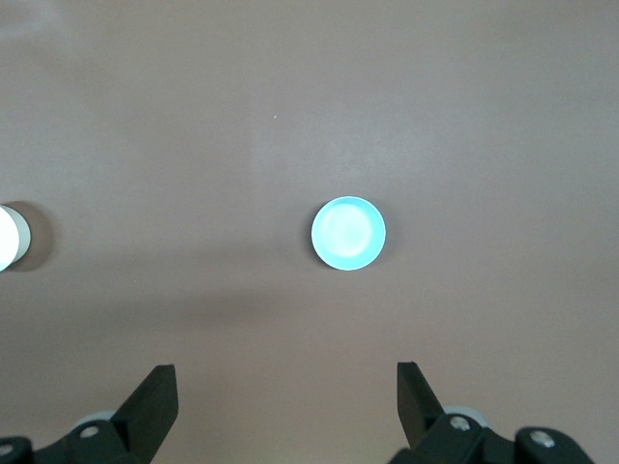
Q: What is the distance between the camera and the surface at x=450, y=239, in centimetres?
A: Maybe 65.9 centimetres.
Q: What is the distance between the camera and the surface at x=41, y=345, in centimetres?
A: Maybe 66.0 centimetres.
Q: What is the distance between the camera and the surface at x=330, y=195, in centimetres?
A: Maybe 64.4 centimetres.
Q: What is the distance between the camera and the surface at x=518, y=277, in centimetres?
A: Maybe 67.0 centimetres.
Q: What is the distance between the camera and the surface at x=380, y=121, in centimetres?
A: Maybe 63.1 centimetres.
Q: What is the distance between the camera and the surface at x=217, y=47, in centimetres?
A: Maybe 60.9 centimetres.
